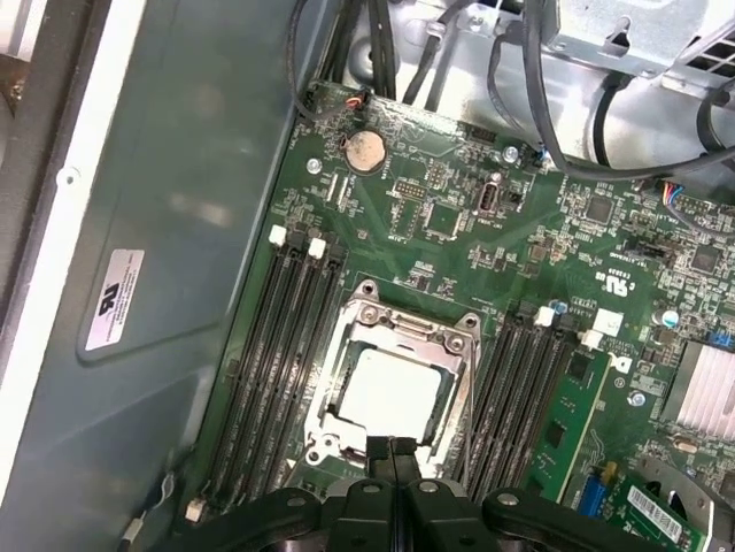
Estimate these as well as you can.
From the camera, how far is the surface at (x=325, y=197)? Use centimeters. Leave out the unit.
23.7
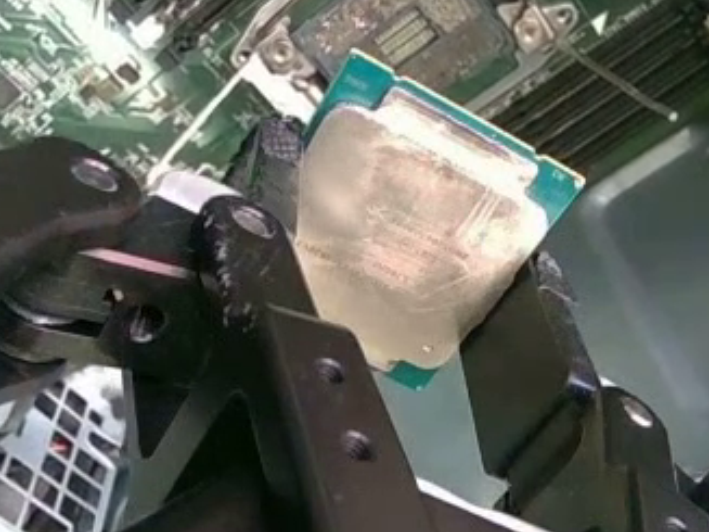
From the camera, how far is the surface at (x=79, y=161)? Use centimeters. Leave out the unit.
10.3
